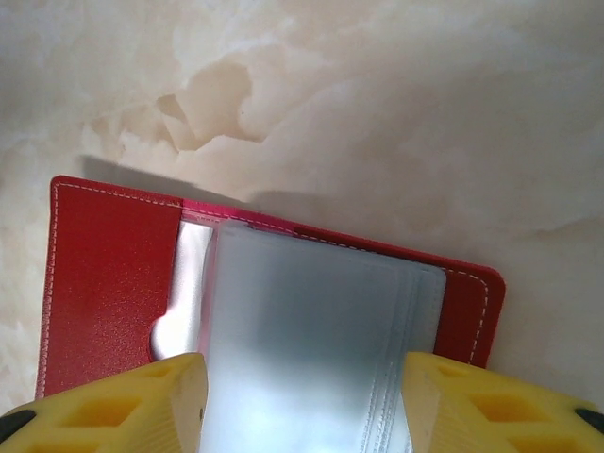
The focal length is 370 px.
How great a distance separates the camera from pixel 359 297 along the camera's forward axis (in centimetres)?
9.9

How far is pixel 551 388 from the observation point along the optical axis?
0.092m

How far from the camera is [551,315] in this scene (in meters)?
0.090

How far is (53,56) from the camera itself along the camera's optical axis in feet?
0.502

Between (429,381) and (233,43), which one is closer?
(429,381)

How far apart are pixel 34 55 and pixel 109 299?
112 millimetres

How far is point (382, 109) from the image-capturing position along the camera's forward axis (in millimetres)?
101

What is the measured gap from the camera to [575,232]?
0.086 meters

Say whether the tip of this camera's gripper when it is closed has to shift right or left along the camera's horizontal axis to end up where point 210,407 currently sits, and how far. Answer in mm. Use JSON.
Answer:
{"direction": "left", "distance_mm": 31}

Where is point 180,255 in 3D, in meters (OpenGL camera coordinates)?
(-0.041, -0.008, -0.126)

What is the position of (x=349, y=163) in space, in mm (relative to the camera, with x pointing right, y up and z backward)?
(14, 19, -107)

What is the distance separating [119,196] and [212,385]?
0.239 ft

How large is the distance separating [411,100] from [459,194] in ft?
0.091

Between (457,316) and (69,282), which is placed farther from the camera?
(69,282)

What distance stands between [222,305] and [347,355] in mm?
42

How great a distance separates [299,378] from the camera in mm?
107

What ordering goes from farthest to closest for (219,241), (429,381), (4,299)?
(4,299) → (219,241) → (429,381)

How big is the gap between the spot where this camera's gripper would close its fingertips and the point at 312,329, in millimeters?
13

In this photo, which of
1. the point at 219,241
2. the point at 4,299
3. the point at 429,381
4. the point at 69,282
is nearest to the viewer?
the point at 429,381

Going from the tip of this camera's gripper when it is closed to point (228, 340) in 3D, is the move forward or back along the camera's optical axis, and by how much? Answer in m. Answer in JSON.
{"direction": "forward", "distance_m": 0.023}

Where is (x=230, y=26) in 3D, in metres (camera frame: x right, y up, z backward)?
(-0.023, 0.065, -0.117)

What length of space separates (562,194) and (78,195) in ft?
0.499

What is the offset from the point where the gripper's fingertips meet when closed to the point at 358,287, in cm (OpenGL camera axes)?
(1.4, 2.0, -0.6)

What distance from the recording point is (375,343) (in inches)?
3.89

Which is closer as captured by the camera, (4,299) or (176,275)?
(176,275)

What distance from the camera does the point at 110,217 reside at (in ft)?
0.437
